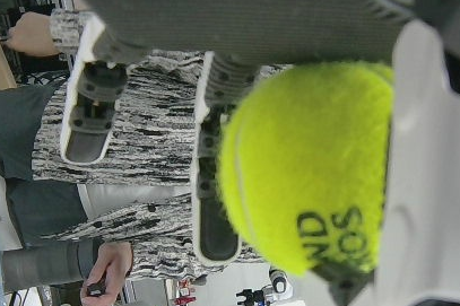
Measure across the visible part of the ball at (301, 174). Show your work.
Actual span ≈ 4.3 cm
Edge pixels: (292, 273), (311, 66)
Span in pixels = √((311 − 292)² + (273 − 66)²) = 208 px
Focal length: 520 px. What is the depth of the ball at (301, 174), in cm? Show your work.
Depth = focal length × actual span ÷ span in pixels = 520 × 4.3 ÷ 208 = 10.8 cm
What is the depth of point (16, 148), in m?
1.112
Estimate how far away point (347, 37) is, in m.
0.097
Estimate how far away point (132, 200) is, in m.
1.118
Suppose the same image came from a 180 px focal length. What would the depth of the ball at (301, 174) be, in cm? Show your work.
Depth = focal length × actual span ÷ span in pixels = 180 × 4.3 ÷ 208 = 3.7 cm
